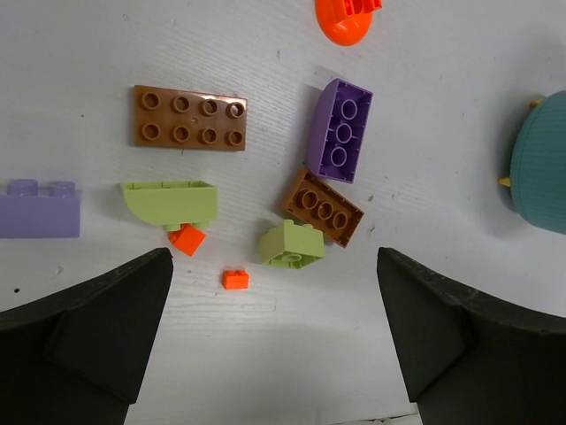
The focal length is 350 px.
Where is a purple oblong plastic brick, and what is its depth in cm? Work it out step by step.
Location: (342, 108)
Edges: (327, 177), (348, 83)
Size in the image = sqrt((348 - 327)^2 + (177 - 83)^2) = 96 px
Real size ≈ 6.3 cm
Distance = focal length * real size / size in the image = 350 * 6.3 / 96 = 23.0 cm
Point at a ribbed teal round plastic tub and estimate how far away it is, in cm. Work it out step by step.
Location: (537, 174)
Edges: (538, 105), (538, 226)
Size in the image = 226 - 105 = 121 px
Real size ≈ 11.5 cm
Distance = focal length * real size / size in the image = 350 * 11.5 / 121 = 33.3 cm
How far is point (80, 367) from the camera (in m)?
0.086
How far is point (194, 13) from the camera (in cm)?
19.4
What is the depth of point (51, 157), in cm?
17.6
